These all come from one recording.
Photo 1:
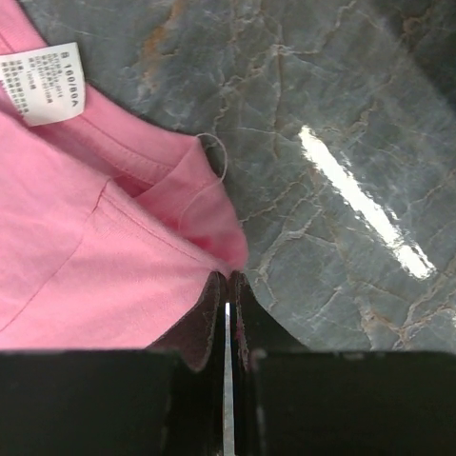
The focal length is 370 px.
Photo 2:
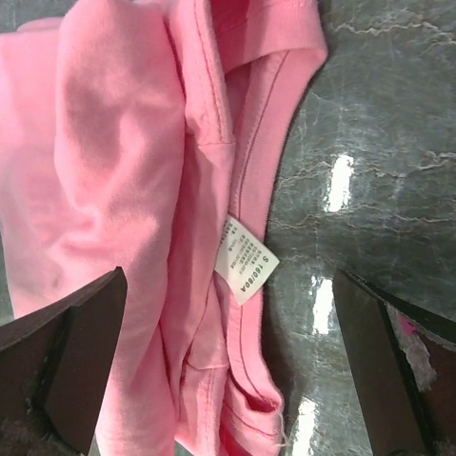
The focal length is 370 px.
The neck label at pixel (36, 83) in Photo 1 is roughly 4cm across.
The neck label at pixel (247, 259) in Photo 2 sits 17cm from the camera.
